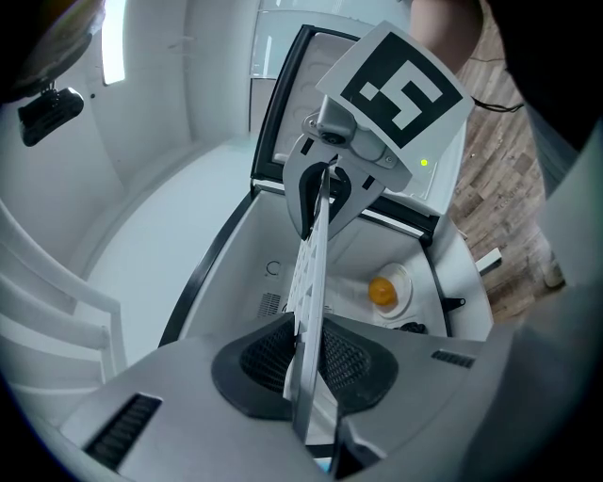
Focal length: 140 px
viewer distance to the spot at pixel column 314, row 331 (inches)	3.2
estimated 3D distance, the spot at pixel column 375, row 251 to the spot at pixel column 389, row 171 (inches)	10.1
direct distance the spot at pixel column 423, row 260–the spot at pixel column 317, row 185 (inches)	11.6
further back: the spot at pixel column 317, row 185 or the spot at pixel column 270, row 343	spot at pixel column 317, row 185
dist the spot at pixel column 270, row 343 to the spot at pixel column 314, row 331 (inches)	1.1
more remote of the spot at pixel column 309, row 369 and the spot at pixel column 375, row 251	spot at pixel column 375, row 251
